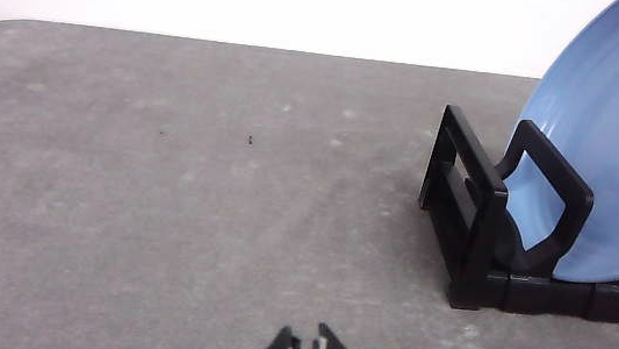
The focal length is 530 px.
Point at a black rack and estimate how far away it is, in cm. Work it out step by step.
Position in the image: (495, 273)
Opposite edges: (535, 313), (550, 143)
Size in pixels = √((550 - 535)² + (313 - 143)²) = 171 px
True size ≈ 10.5 cm
Depth = focal length · true size / size in pixels = 530 · 10.5 / 171 = 32.5 cm
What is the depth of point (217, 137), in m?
0.464
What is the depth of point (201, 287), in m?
0.300
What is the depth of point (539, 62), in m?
0.705
